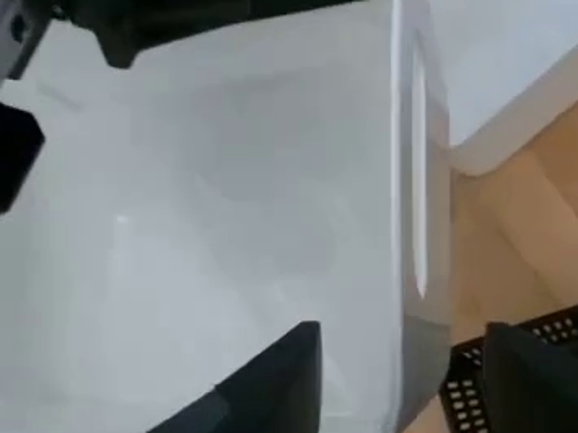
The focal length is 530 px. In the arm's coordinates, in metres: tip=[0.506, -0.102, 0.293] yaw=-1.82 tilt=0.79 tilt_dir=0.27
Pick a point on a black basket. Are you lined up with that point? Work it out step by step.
Black basket: pixel (573, 329)
Spot straight below the gripper: (566, 405)
Gap right in the image ≈ 0.015 m
Gap up in the image ≈ 0.044 m
Image right, in the arm's axes = (cos(yaw), sin(yaw)) = (cos(-1.82), sin(-1.82)) = (-0.247, -0.969)
Image up, in the arm's axes = (-sin(yaw), cos(yaw)) = (0.969, -0.247)
Move = gap right × image right + gap up × image up = 0.015 × (-0.247, -0.969) + 0.044 × (0.969, -0.247) = (0.039, -0.025) m
Target = tip + move = (0.506, -0.102) + (0.039, -0.025) = (0.545, -0.127) m
Distance to move = √(0.039² + (-0.025)²) = 0.046 m
Lined up (within 0.02 m)? 0.046 ≥ 0.02, so no
